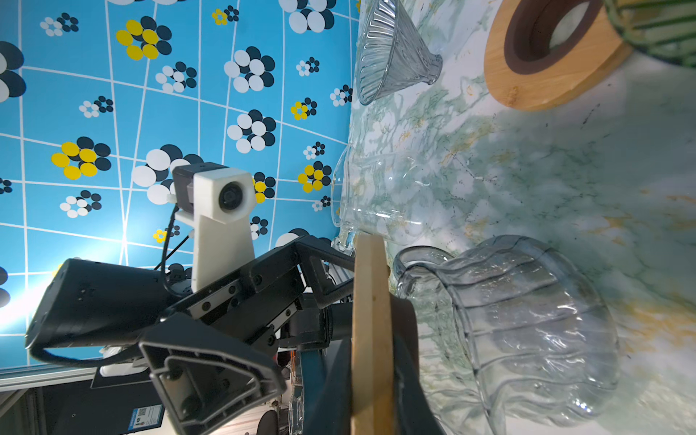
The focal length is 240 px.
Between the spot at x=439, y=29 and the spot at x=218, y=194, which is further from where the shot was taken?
the spot at x=439, y=29
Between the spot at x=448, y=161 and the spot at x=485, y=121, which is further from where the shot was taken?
the spot at x=448, y=161
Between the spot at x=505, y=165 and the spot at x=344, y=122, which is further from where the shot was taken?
the spot at x=344, y=122
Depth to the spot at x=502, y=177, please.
207 millimetres
